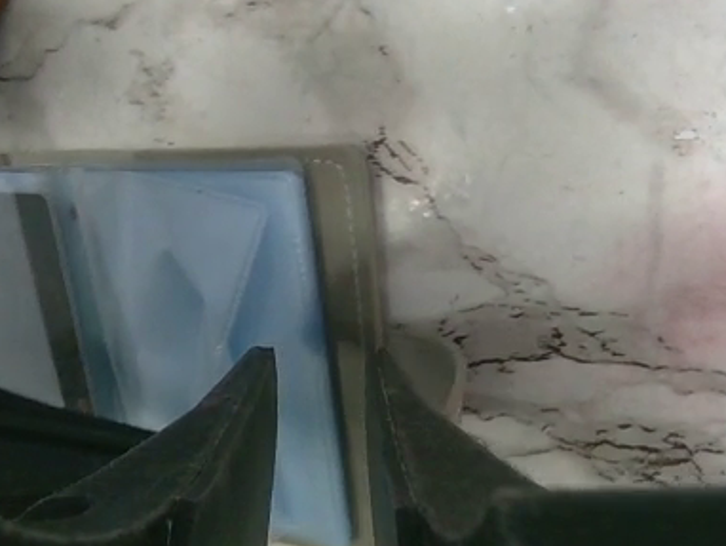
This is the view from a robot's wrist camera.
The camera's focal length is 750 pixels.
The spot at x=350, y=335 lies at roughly 6.6in from the camera.
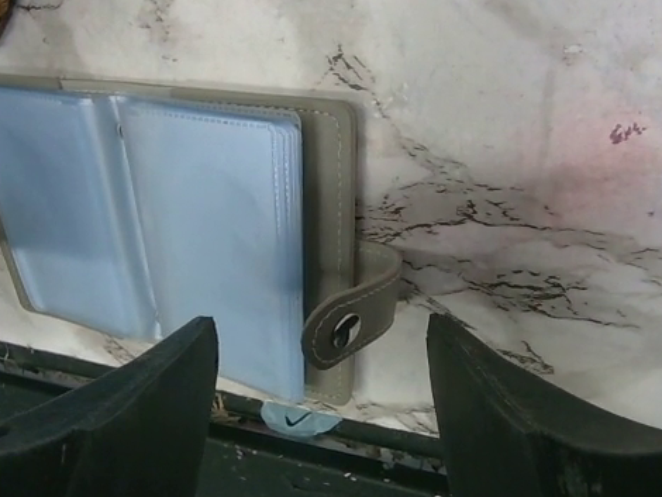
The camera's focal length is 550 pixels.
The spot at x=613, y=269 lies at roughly 5.5in from the camera.
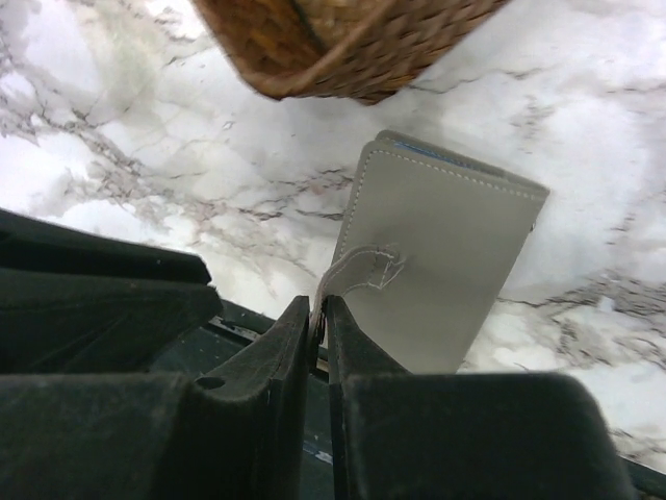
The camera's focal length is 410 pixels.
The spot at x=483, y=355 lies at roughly 8.1in from the camera.
